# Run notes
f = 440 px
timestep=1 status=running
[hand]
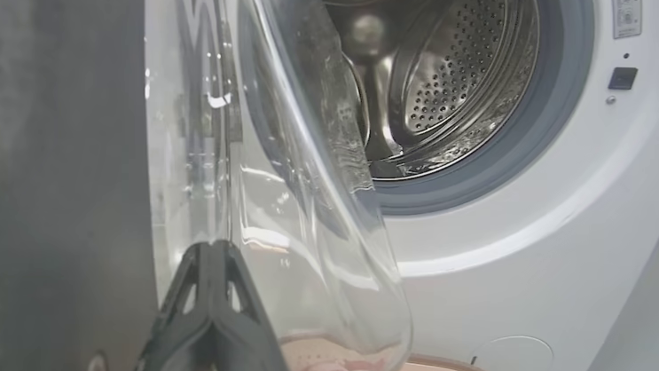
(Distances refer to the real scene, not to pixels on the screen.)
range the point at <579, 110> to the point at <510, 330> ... 29.6 cm.
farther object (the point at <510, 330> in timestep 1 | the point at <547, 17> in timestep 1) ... The point at <510, 330> in timestep 1.
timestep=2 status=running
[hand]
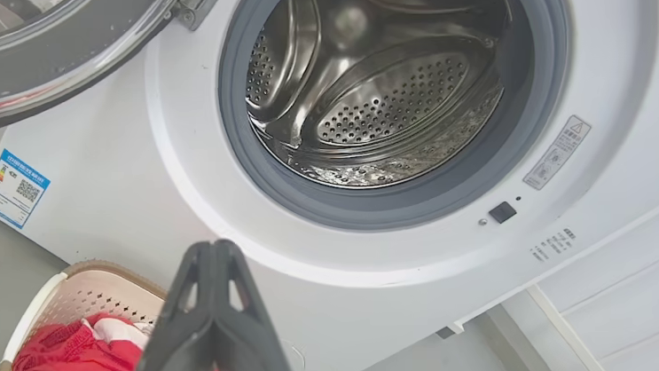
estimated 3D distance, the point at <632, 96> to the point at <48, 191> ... 65.4 cm.
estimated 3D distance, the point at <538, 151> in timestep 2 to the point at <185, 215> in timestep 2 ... 40.5 cm.
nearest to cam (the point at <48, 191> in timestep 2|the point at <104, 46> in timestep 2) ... The point at <104, 46> in timestep 2.
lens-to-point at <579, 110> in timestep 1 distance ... 53.1 cm.
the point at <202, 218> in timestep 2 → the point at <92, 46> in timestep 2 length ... 29.5 cm.
